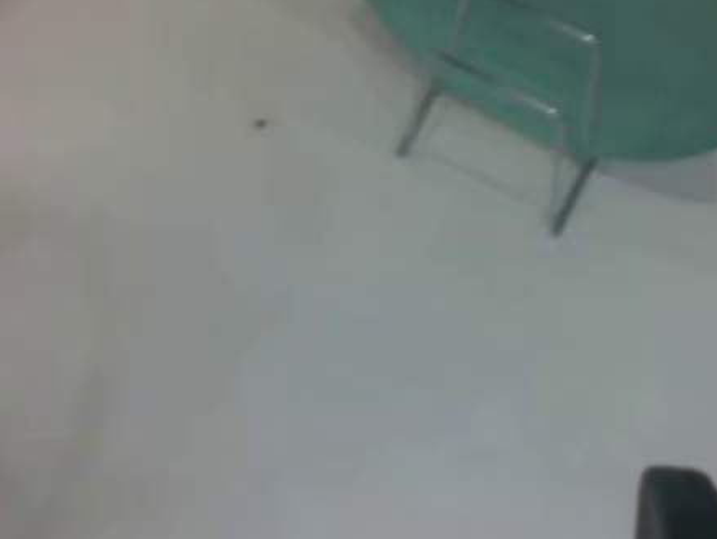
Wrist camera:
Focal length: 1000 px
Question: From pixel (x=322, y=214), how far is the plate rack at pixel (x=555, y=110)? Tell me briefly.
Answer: roughly 12.2 cm

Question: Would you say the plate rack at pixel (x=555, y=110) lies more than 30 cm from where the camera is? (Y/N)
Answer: Y.

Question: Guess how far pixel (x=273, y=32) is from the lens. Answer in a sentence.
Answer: I'd say 51.9 cm.

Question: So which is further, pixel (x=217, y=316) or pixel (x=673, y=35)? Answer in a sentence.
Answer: The more distant is pixel (x=217, y=316).

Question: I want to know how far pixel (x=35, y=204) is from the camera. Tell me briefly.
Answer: 49.4 cm.

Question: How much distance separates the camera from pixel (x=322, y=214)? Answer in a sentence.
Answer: It's 48.6 cm away.

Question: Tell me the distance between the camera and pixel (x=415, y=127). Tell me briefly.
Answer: Looks like 49.8 cm.

